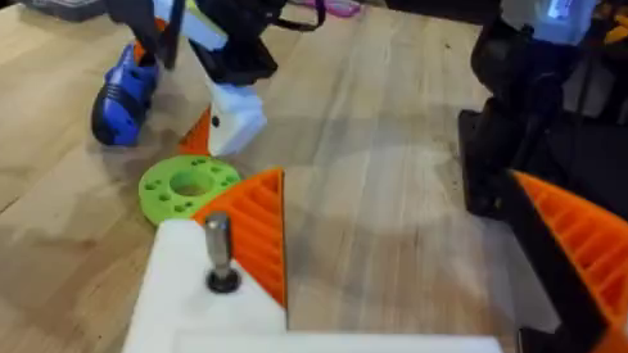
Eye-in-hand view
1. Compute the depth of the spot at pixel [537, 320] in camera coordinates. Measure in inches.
Approx. 14.2 inches.
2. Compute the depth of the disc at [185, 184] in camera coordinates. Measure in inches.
Approx. 16.4 inches.
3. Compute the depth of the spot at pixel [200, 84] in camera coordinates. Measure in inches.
Approx. 22.9 inches.
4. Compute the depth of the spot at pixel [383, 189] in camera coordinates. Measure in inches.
Approx. 18.2 inches.
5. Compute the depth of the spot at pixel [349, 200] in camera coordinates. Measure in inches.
Approx. 17.3 inches.
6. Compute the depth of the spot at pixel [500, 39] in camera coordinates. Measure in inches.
Approx. 16.4 inches.
